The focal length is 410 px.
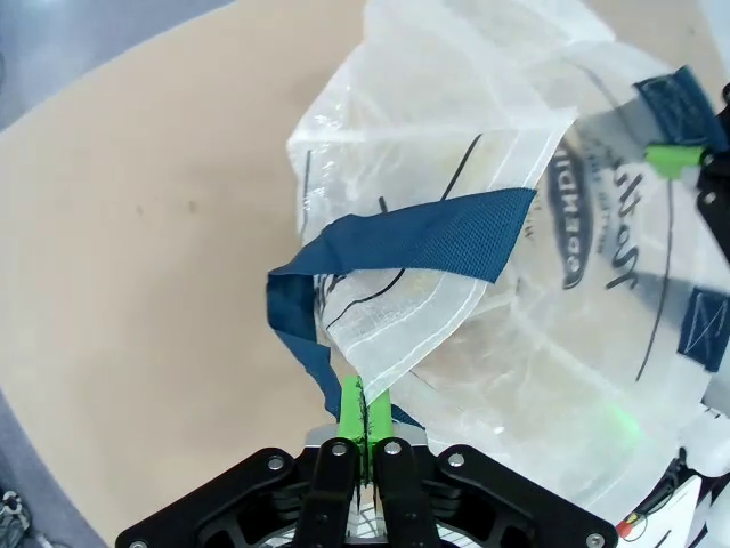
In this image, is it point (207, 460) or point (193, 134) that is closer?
point (193, 134)

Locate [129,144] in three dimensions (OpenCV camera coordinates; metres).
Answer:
(-0.249, -0.154, 0.352)

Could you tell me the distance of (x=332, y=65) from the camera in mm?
367

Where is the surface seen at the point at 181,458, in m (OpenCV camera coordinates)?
(-0.231, 0.197, 0.435)

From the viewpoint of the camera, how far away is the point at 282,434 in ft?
1.47

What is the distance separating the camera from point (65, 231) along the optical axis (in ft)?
1.17

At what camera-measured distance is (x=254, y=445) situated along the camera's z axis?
446mm

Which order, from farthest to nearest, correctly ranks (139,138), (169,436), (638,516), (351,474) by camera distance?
1. (638,516)
2. (169,436)
3. (139,138)
4. (351,474)

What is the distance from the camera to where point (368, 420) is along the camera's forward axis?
0.413 feet

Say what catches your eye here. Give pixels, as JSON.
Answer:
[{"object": "navy strap", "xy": [411, 240]}]

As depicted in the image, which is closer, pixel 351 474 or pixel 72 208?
pixel 351 474

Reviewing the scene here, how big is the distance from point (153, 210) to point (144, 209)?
10mm

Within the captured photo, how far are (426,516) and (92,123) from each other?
46.1cm

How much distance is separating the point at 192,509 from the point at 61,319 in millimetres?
433

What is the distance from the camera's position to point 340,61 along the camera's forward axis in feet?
1.21

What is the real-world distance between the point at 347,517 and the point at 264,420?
390 millimetres

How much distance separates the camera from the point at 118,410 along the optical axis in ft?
1.35

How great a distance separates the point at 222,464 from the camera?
1.460 feet
